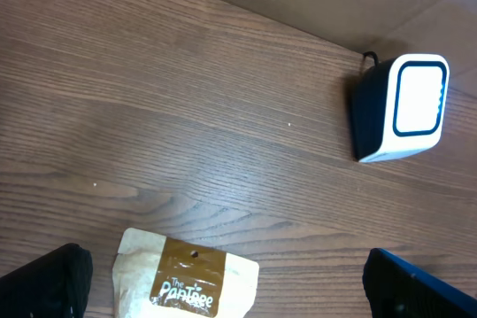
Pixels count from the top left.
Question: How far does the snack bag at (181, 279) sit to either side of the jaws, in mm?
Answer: 43 mm to the left

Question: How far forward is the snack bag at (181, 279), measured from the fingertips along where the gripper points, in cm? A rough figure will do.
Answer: ~13 cm

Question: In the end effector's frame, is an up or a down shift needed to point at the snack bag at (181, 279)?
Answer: down

